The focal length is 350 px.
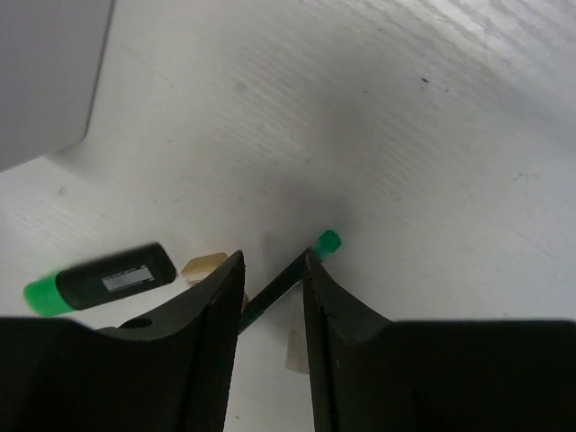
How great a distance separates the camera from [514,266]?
150mm

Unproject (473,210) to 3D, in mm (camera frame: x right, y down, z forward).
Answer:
(76, -5, 143)

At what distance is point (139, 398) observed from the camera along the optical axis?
0.177 ft

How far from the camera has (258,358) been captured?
0.21 meters

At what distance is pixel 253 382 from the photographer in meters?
0.23

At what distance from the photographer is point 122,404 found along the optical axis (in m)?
0.05

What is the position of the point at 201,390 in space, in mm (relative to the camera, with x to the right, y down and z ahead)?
(-19, 37, 78)

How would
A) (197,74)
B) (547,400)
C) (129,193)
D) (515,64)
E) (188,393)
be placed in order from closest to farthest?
1. (547,400)
2. (188,393)
3. (515,64)
4. (197,74)
5. (129,193)

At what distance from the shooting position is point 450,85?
0.12 metres

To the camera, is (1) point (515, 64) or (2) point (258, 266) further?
(2) point (258, 266)

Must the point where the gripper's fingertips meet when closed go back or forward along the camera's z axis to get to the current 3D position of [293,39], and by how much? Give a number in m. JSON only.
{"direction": "back", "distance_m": 0.019}

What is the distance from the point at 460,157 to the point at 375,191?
0.04 metres

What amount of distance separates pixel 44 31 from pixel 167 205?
0.281 ft

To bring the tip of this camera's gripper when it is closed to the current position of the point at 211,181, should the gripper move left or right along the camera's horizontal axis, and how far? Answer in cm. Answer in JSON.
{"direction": "left", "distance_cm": 3.0}

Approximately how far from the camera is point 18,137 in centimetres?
13.1

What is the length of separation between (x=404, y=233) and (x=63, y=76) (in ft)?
0.50

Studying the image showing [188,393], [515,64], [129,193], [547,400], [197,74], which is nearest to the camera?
[547,400]

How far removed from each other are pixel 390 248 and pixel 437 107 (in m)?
0.06

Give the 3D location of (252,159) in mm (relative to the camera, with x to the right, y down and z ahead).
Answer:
(-16, -27, 156)

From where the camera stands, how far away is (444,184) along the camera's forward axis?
0.14 metres

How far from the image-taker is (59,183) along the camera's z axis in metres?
0.19

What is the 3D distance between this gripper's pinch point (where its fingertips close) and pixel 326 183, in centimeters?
4.0

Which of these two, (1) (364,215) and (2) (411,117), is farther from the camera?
(1) (364,215)

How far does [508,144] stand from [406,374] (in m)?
0.13

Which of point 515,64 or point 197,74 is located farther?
point 197,74

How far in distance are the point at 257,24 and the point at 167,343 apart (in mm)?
119

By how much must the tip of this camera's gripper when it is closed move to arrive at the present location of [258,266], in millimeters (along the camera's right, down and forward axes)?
(-9, 7, 33)
